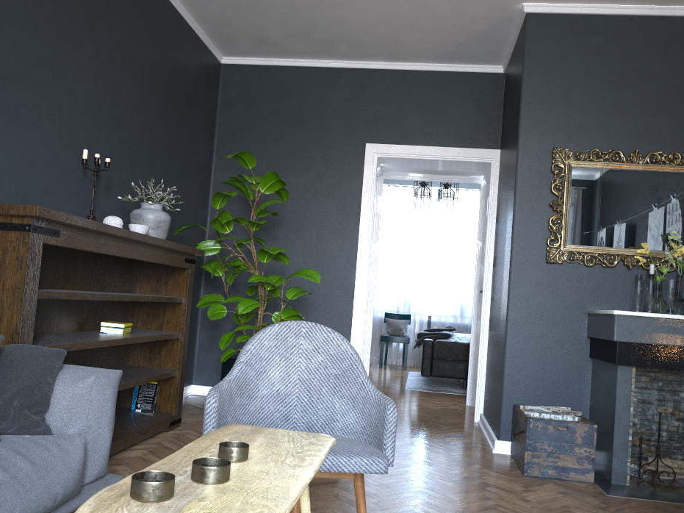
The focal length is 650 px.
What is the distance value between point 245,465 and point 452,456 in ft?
9.62

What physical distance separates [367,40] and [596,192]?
219cm

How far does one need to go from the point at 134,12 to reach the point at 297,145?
75.0 inches

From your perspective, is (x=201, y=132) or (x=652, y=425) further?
(x=201, y=132)

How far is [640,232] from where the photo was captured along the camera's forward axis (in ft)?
13.8

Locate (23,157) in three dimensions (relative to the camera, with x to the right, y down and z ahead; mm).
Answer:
(-1528, -473, 3133)

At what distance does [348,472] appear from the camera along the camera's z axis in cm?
225

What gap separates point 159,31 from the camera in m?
4.56

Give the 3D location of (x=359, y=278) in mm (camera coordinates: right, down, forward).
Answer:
(150, 185, 5538)

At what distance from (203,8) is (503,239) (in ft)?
9.24

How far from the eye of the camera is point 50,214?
2.57 metres

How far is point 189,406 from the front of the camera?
16.6 feet

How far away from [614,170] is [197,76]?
3.27 metres

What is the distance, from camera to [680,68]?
14.1 feet

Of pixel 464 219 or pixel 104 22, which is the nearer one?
pixel 104 22

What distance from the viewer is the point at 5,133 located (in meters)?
2.99

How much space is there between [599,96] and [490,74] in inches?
55.5

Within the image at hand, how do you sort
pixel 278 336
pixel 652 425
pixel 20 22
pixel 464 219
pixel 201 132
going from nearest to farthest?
pixel 278 336 < pixel 20 22 < pixel 652 425 < pixel 201 132 < pixel 464 219

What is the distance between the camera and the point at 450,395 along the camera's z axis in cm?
696

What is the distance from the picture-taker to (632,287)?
13.8ft

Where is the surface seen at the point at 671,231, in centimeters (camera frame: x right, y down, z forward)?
(212, -16, 419)

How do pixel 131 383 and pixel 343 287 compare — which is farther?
pixel 343 287

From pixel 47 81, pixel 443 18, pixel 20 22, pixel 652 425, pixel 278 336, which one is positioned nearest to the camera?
pixel 278 336
